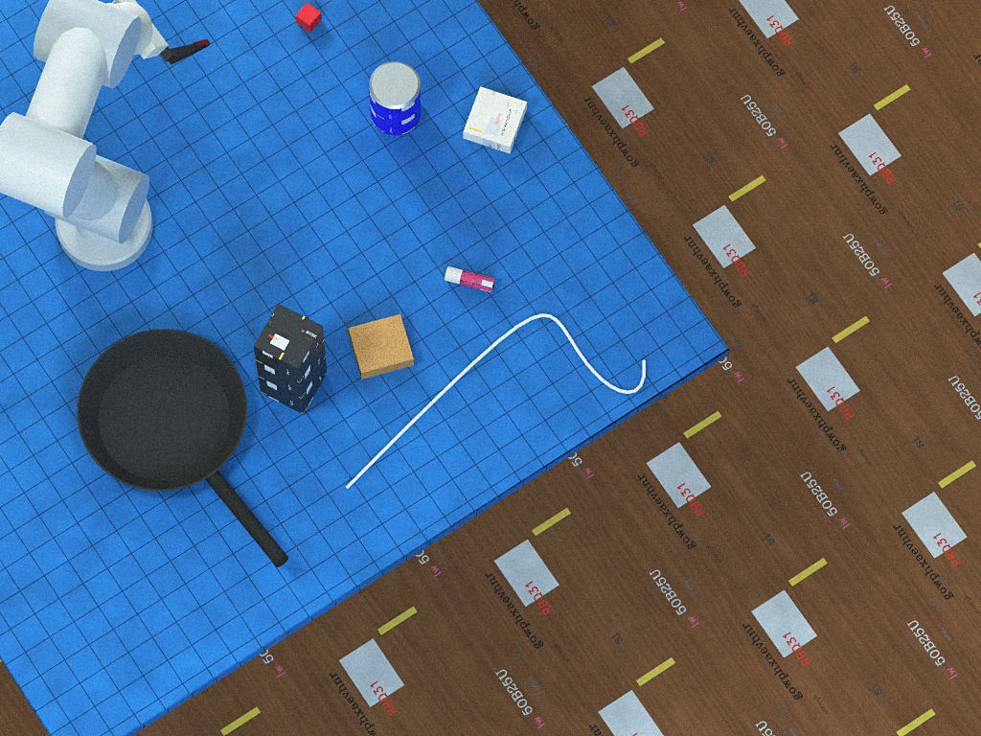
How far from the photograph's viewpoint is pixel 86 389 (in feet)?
16.651

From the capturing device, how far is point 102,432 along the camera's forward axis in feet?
16.703

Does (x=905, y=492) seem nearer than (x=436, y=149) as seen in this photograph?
No

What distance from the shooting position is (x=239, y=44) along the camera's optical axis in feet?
17.335

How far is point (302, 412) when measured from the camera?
5.100m

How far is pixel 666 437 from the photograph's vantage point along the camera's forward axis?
19.736 ft

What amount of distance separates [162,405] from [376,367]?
0.308 m

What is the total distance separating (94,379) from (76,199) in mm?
444

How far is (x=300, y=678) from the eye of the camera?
5877 millimetres

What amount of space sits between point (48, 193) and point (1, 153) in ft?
0.259

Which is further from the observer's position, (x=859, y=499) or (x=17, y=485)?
(x=859, y=499)

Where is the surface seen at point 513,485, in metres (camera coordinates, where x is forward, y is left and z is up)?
(5.081, -0.033, -0.166)

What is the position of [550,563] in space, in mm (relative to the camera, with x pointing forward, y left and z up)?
(5944, -99, -324)

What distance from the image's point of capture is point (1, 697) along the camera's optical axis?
19.225 feet

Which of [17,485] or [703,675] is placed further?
[703,675]

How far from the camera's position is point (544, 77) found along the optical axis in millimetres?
6215

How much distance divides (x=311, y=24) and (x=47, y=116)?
26.23 inches
